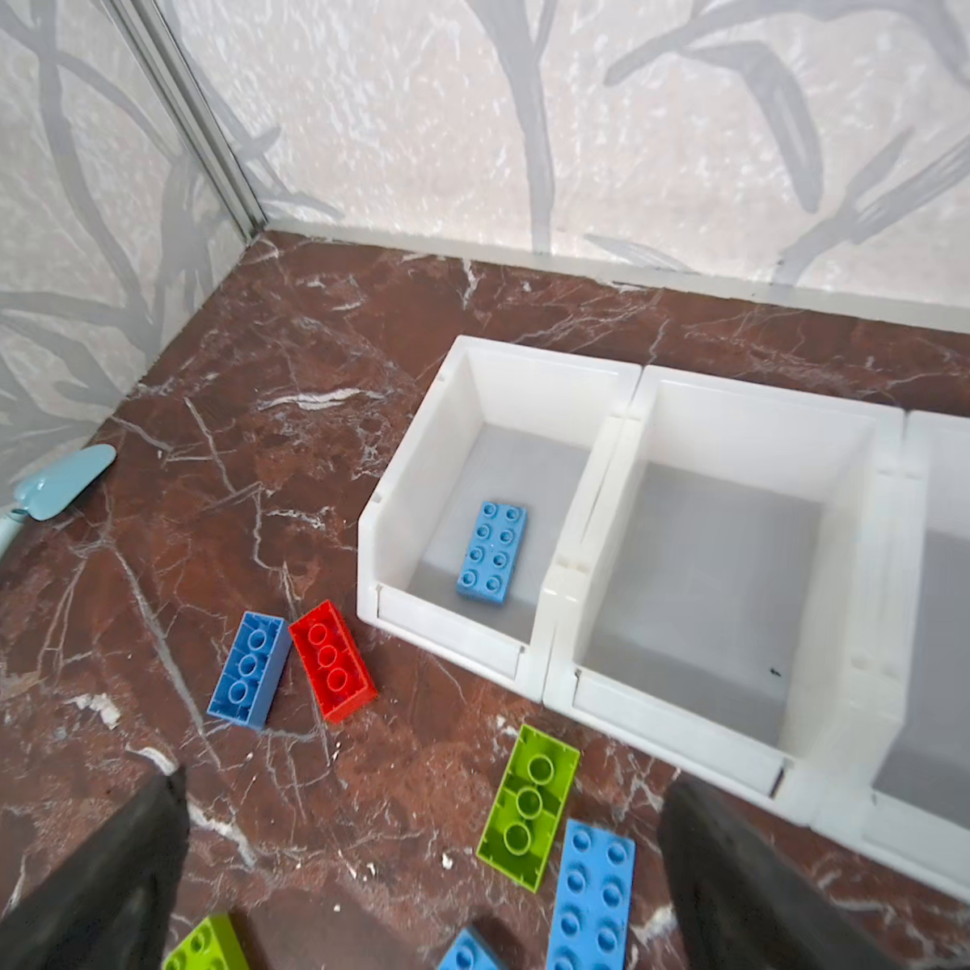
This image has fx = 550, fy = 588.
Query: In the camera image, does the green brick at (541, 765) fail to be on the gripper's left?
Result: yes
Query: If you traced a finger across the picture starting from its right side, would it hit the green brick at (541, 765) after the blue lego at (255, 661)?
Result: no
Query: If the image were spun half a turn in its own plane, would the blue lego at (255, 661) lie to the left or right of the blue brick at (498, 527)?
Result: right
